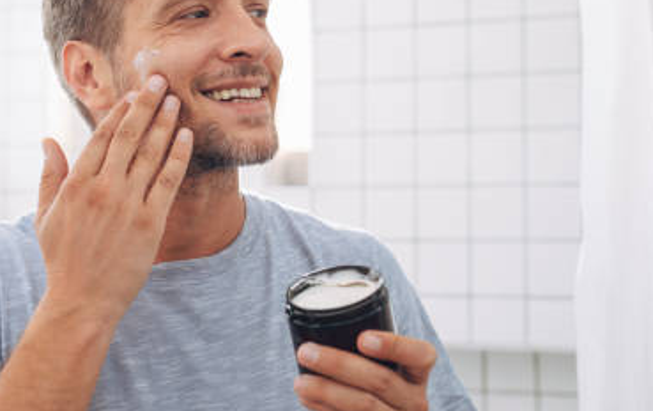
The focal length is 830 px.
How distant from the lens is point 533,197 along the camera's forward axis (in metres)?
2.14

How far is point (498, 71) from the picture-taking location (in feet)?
7.09

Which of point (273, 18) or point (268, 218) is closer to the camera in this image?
point (268, 218)

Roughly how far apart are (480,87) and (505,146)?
6.5 inches

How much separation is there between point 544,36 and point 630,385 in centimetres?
118

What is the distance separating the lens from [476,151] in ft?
7.14

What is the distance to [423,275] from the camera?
221cm

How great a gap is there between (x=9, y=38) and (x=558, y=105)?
5.39 feet

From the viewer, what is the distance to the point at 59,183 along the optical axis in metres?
0.84

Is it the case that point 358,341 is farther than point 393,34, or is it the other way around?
point 393,34

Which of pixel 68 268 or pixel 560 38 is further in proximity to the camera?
pixel 560 38

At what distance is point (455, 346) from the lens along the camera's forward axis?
2.19 m

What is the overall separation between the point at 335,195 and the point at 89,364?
1569 mm

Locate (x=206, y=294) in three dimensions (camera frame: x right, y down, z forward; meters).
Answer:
(-0.14, 0.10, 0.94)

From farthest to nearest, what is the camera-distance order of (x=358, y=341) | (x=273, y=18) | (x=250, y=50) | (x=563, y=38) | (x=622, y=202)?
(x=273, y=18) → (x=563, y=38) → (x=622, y=202) → (x=250, y=50) → (x=358, y=341)

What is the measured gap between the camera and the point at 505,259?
84.8 inches

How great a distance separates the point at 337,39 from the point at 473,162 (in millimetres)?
503

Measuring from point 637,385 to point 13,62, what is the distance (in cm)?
206

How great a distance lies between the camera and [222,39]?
980mm

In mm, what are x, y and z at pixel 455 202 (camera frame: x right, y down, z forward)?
(337, -8, 2188)

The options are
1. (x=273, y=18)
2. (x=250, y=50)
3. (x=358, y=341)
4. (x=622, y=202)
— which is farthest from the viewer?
(x=273, y=18)

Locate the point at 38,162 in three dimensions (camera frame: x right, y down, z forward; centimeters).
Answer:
(-88, -13, 249)

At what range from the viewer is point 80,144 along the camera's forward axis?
2634 millimetres
